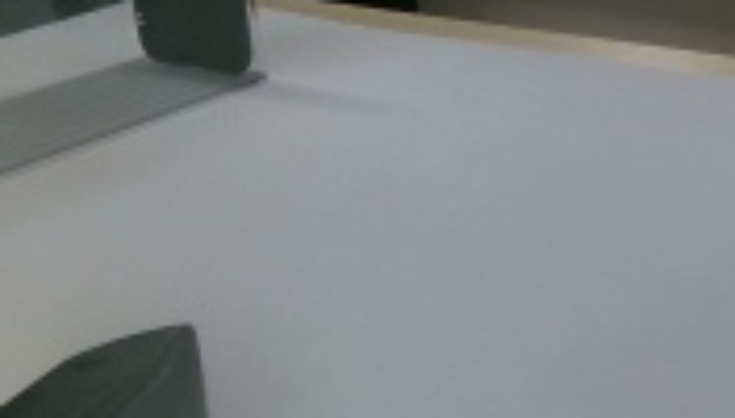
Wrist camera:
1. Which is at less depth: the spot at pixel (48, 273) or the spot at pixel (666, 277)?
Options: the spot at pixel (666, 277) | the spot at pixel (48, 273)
the spot at pixel (666, 277)
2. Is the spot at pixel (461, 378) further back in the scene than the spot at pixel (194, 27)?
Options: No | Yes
No
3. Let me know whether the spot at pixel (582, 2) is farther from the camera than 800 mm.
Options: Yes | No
Yes
